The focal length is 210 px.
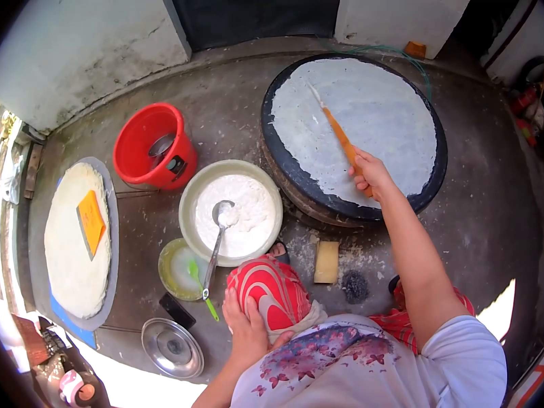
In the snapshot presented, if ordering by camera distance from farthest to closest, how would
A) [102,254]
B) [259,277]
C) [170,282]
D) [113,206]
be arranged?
[170,282] > [113,206] > [102,254] > [259,277]

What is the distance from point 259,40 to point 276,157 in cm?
93.8

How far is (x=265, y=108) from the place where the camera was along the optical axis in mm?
539

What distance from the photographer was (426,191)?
464mm

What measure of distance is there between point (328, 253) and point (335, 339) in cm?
40.0

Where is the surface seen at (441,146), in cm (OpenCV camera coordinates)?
(53.9, -17.7, 48.9)

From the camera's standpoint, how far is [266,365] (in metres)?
0.244

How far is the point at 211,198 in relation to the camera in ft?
2.384

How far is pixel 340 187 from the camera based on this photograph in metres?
0.475

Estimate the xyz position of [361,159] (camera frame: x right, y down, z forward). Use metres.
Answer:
(0.198, -0.099, 0.430)

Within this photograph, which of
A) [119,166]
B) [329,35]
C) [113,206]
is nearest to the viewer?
[113,206]

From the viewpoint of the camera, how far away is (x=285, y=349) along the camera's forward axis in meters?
0.279

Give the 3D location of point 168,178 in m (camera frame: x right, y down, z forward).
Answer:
(-0.353, -0.082, 0.645)

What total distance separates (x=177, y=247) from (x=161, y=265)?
3.91 inches

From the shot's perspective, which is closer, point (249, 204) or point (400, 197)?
point (400, 197)

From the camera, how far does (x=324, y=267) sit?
658 mm

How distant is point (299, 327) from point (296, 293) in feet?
0.221

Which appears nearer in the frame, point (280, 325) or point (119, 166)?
point (280, 325)

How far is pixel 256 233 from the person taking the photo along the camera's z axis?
2.283 ft

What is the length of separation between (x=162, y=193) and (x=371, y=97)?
87.5 cm

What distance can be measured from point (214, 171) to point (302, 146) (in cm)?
32.3

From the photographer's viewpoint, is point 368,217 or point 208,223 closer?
point 368,217

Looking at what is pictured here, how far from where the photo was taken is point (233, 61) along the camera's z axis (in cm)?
94.0
